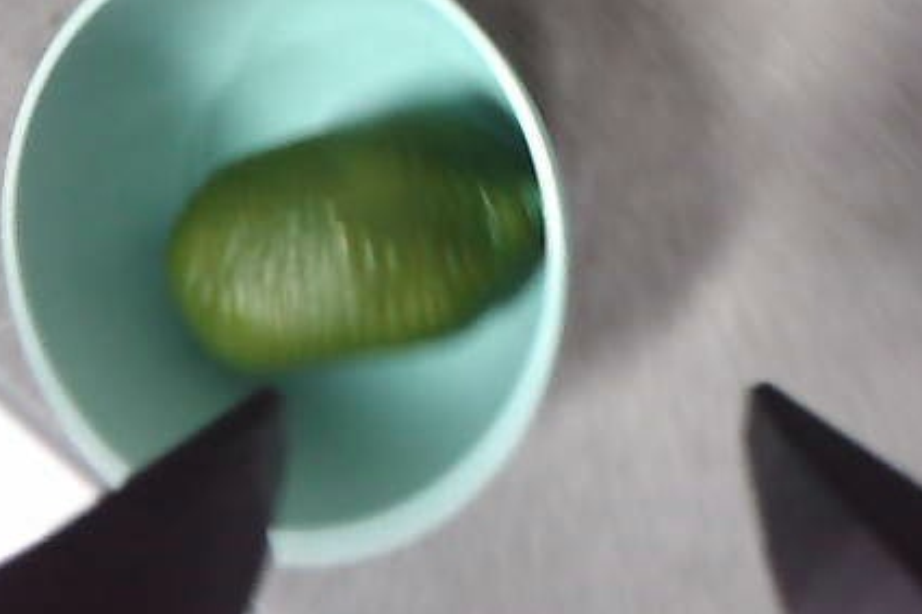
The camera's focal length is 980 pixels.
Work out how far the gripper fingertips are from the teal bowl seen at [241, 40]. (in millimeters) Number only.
130
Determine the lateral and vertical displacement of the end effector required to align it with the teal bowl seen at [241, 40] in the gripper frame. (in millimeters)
61 to the left; 23 up
